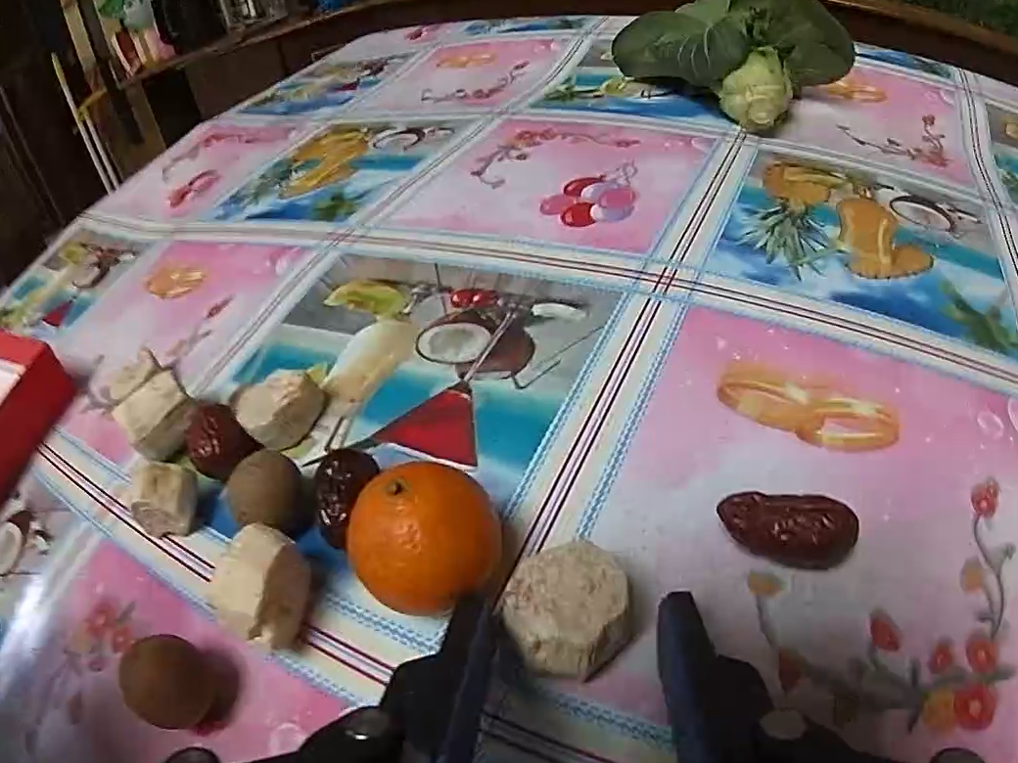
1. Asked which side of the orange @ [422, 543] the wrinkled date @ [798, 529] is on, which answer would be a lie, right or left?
Left
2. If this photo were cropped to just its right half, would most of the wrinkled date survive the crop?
Yes
